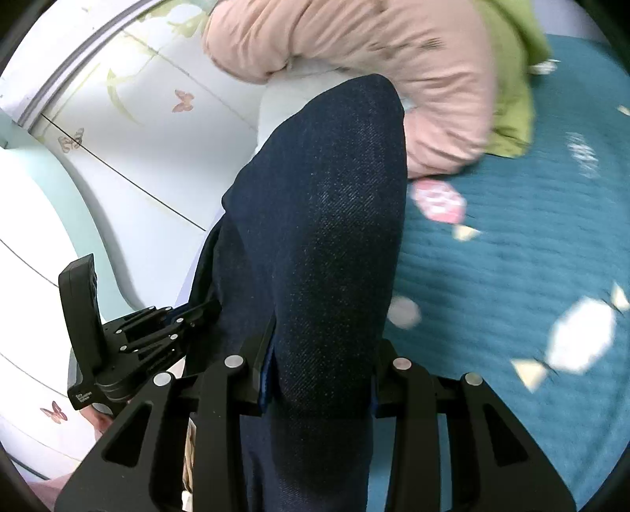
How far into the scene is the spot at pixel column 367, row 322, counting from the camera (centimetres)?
8.3 cm, roughly.

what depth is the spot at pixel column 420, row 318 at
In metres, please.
I'd say 0.266 m.

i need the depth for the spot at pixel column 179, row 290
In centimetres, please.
That's 67.2 cm.

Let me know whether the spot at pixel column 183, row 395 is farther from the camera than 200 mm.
no

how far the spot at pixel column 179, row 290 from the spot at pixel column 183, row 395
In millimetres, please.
Estimated: 716 mm.

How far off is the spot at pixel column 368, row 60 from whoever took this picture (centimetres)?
Roughly 22.7 cm.

